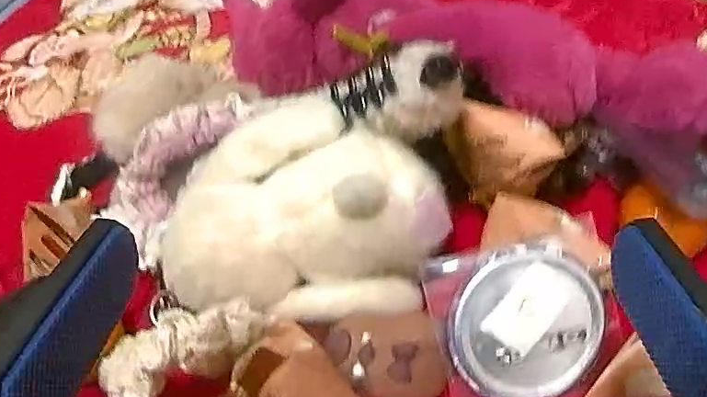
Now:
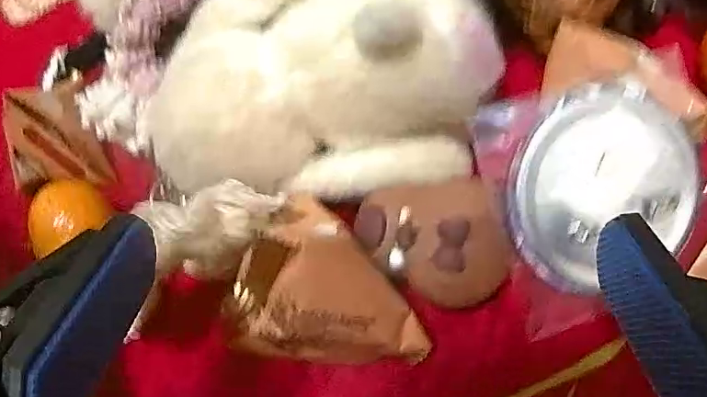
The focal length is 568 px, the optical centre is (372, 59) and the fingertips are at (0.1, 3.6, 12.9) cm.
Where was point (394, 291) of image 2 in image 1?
[355, 395]
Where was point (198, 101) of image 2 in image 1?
[205, 237]
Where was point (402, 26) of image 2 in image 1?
[372, 194]
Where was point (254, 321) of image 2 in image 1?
out of view
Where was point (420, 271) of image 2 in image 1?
[377, 381]
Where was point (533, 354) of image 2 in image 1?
out of view
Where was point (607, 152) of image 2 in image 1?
[528, 297]
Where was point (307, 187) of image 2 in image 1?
[288, 311]
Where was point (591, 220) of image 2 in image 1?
[514, 347]
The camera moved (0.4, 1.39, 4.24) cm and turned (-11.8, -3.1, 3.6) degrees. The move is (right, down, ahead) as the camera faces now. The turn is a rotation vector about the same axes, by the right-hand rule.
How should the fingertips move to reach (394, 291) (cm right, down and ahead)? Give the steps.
In image 1: (355, 395)
Lens distortion: too large to triangulate
Depth by eye ≈ 13.2 cm
Right of the camera ≈ 0.5 cm
Down from the camera ≈ 5.7 cm
From the fingertips = (right, down, depth) − fingertips = (0.5, 5.7, 13.2) − (0.1, 3.6, 12.9) = (0.4, 2.1, 0.3) cm
If I closed now, would that point be between the fingertips? no
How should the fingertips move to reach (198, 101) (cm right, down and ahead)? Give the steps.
In image 1: (205, 237)
Lens distortion: too large to triangulate
Depth by eye ≈ 15.0 cm
Right of the camera ≈ -4.8 cm
Down from the camera ≈ 1.2 cm
From the fingertips = (right, down, depth) − fingertips = (-4.8, 1.2, 15.0) − (0.1, 3.6, 12.9) = (-4.9, -2.4, 2.1) cm
If I closed now, would that point be between the fingertips? no
